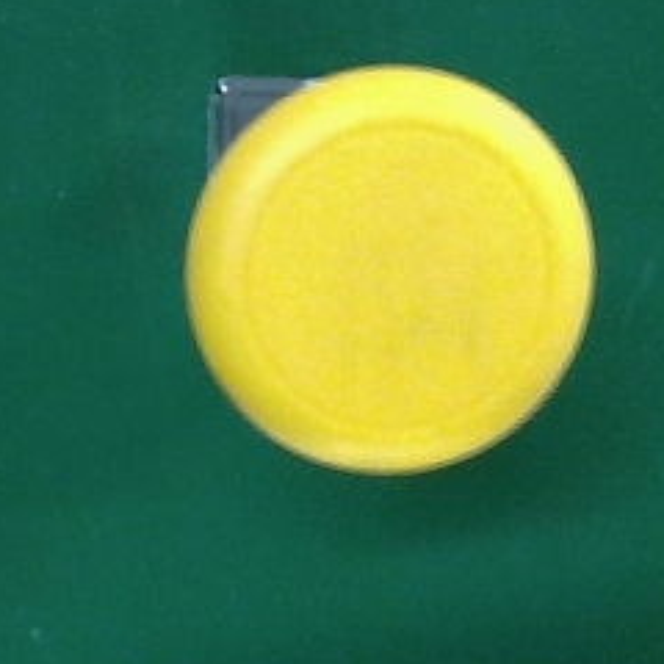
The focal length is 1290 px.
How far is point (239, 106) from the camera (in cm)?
18.4
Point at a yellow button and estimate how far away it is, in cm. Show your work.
Location: (391, 236)
Opposite edges: (245, 414), (535, 124)
Size in pixels = √((535 − 245)² + (414 − 124)²) = 410 px
Physical size ≈ 4.5 cm
Depth = focal length × physical size / size in pixels = 1290 × 4.5 / 410 = 14.2 cm
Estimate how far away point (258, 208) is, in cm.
13.8
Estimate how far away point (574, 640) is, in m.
0.202
